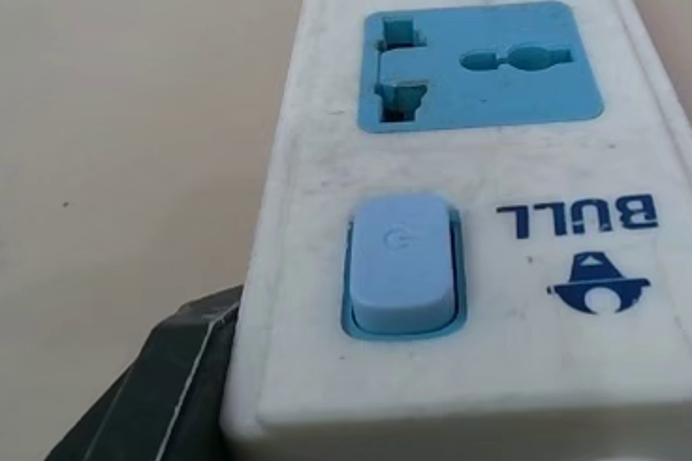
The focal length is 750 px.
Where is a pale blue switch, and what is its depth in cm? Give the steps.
Location: (401, 256)
Endpoints: (350, 264), (454, 264)
Size in the image = 454 − 350 = 104 px
True size ≈ 1.0 cm
Depth = focal length × true size / size in the image = 750 × 1.0 / 104 = 7.2 cm
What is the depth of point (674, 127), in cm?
9.6
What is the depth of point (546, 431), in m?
0.069
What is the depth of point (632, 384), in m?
0.068
